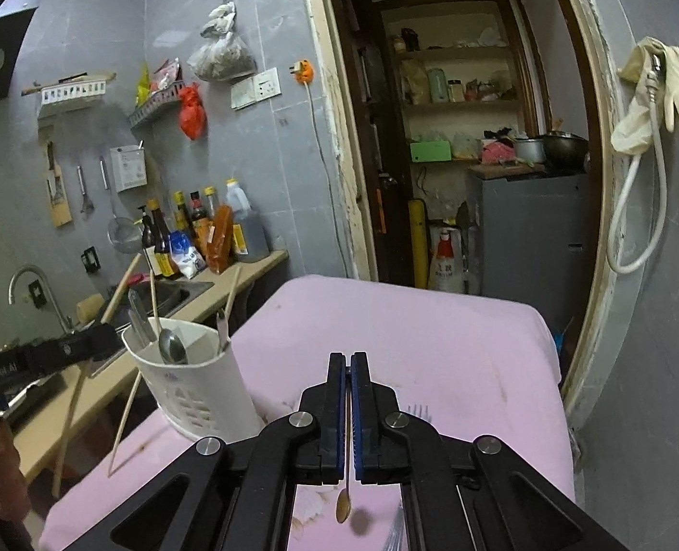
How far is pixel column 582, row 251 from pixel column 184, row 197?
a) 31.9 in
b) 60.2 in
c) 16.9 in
b)
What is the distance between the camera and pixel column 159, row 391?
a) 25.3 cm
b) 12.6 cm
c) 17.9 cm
a)
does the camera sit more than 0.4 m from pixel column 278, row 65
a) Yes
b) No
a)
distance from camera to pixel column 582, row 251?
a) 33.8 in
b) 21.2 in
a)
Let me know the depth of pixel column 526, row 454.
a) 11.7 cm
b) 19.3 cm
b)
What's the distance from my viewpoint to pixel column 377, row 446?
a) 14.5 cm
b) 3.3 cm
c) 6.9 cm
c)
